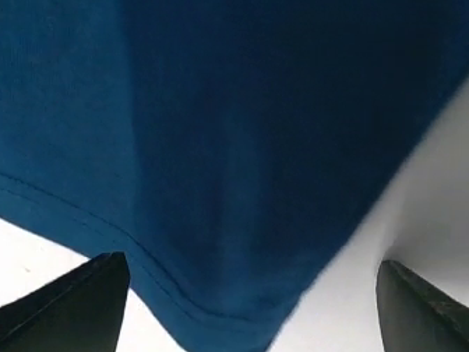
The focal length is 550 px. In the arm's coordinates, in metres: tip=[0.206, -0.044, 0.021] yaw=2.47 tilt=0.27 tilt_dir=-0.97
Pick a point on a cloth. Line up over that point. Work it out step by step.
Cloth: pixel (179, 67)
Going straight down, the gripper lands at: (253, 251)
Offset right in the image ≈ -0.017 m
Offset up in the image ≈ 0.055 m
Image right, in the arm's axes = (cos(yaw), sin(yaw)) = (cos(2.47), sin(2.47)) = (-0.783, 0.622)
Image up, in the arm's axes = (-sin(yaw), cos(yaw)) = (-0.622, -0.783)
Move = offset right · image right + offset up · image up = -0.017 · (-0.783, 0.622) + 0.055 · (-0.622, -0.783) = (-0.021, -0.054) m
Goal = tip + move = (0.206, -0.044) + (-0.021, -0.054) = (0.185, -0.098) m
Distance to move = √((-0.021)² + (-0.054)²) = 0.058 m
Already lined up (within 0.02 m)? 0.058 ≥ 0.02, so no
